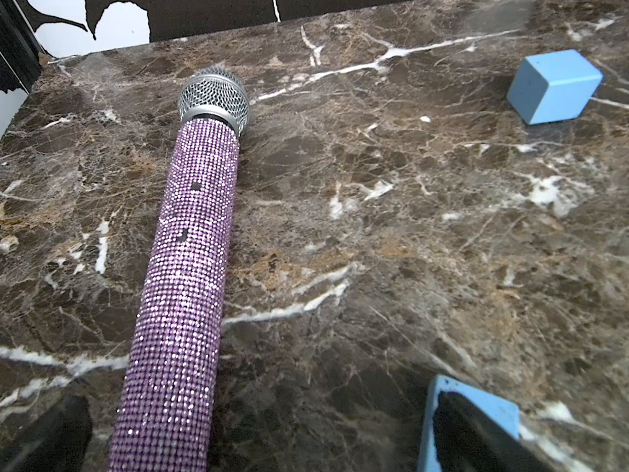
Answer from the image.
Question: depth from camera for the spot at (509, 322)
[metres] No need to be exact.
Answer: approximately 0.18m

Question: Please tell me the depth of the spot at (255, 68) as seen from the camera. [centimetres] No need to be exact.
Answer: approximately 31cm

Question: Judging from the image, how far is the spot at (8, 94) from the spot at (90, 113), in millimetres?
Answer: approximately 157mm

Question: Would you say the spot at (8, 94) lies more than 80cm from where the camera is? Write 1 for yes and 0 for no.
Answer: 0

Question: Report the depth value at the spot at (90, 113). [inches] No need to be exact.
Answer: approximately 11in

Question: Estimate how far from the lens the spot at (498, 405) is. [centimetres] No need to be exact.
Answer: approximately 15cm

